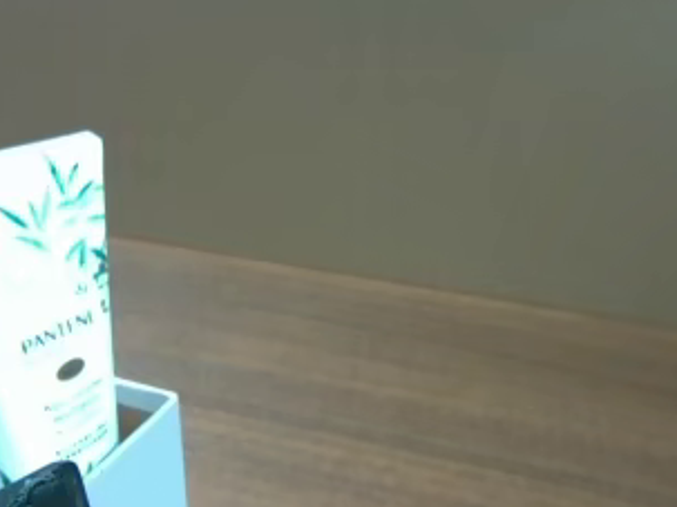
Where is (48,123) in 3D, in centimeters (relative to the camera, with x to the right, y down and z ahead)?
(-27.0, -12.4, 73.5)

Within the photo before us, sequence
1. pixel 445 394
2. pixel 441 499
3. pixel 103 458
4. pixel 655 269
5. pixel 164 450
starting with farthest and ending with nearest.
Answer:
pixel 655 269 > pixel 445 394 > pixel 441 499 > pixel 164 450 > pixel 103 458

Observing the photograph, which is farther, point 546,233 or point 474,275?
point 474,275

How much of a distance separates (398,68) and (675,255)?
27.5cm

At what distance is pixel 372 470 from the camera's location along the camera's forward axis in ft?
1.431

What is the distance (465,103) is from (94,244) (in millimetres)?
359

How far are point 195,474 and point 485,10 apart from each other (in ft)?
1.259

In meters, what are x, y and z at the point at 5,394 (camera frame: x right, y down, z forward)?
(-0.117, 0.050, 0.283)

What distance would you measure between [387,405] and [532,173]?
22.7cm

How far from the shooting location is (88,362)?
0.999 ft

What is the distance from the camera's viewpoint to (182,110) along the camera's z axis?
2.217 feet

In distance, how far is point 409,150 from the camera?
0.611 m

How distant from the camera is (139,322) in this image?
59.7 cm

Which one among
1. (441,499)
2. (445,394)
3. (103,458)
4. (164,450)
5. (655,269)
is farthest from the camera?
(655,269)

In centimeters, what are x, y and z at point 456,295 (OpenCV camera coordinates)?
(10.9, 3.8, 64.7)

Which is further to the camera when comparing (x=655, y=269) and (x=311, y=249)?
(x=311, y=249)

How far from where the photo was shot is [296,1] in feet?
1.954

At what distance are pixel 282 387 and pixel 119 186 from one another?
0.319 meters

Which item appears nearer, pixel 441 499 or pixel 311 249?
pixel 441 499

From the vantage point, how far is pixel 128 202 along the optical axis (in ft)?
2.420

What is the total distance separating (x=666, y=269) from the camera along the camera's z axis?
570mm

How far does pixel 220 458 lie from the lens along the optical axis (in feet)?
1.470

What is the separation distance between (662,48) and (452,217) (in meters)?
0.220
